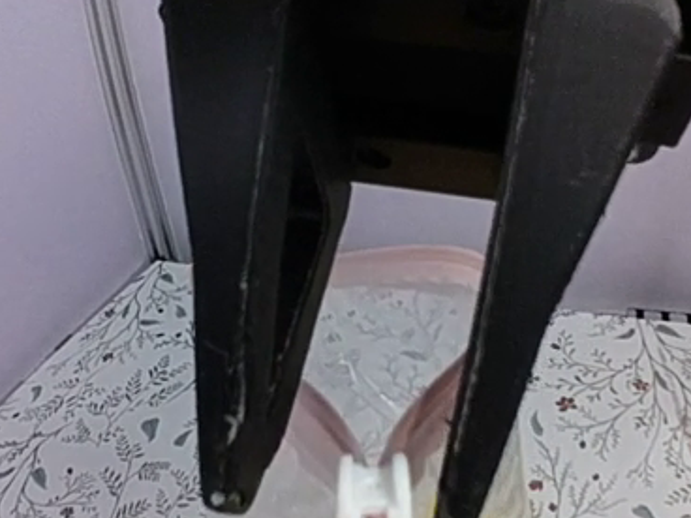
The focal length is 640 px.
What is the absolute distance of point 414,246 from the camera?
2.508 ft

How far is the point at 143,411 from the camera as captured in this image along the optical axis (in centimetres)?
59.7

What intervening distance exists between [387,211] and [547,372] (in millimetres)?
278

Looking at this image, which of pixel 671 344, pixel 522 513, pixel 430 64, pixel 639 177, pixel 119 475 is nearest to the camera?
pixel 430 64

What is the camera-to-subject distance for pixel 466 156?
12.2 cm

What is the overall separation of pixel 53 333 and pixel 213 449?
736mm

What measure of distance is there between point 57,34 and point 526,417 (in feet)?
2.189

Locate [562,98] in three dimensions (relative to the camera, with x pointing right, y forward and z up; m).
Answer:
(0.027, 0.074, 0.020)

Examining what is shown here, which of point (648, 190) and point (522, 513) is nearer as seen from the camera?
point (522, 513)

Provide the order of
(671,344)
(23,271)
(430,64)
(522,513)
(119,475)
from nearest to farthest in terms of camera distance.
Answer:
(430,64) < (522,513) < (119,475) < (671,344) < (23,271)

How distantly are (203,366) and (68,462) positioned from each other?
0.546m

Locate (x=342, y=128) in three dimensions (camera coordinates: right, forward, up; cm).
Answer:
(-0.1, 12.5, 2.6)

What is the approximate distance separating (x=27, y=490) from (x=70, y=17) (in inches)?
21.41

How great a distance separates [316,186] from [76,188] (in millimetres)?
725

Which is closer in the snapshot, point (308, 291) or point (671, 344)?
point (308, 291)

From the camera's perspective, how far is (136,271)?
0.878 metres

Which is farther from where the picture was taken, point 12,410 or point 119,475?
point 12,410

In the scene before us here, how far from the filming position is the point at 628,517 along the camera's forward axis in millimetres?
422

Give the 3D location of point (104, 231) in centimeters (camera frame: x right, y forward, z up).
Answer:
(-32.0, 80.9, 3.6)

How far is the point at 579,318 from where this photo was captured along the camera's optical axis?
0.640 metres

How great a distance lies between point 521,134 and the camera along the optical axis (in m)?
0.075

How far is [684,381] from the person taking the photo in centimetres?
53.3

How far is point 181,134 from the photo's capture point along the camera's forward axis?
85mm
